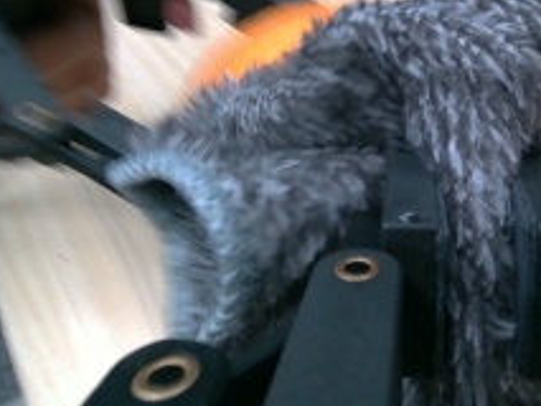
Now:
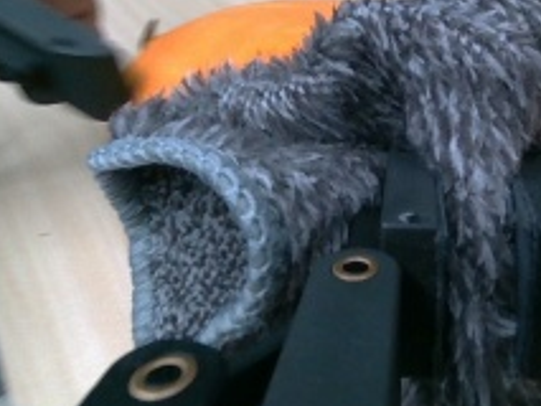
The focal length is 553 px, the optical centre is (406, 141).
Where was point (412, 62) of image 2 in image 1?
moved
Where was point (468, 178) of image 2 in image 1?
moved
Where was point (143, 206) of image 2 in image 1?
moved
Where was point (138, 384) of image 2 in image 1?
on the gripper
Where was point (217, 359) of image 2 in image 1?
on the gripper
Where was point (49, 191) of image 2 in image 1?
[67, 215]
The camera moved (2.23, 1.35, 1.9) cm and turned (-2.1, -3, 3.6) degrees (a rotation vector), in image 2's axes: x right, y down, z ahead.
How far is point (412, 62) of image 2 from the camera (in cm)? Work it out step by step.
Match in image 1: it moved, so can't triangulate
Depth by eye ≈ 8.7 cm
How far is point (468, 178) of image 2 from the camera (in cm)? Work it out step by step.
Match in image 1: it moved, so can't triangulate
Depth by eye ≈ 8.3 cm
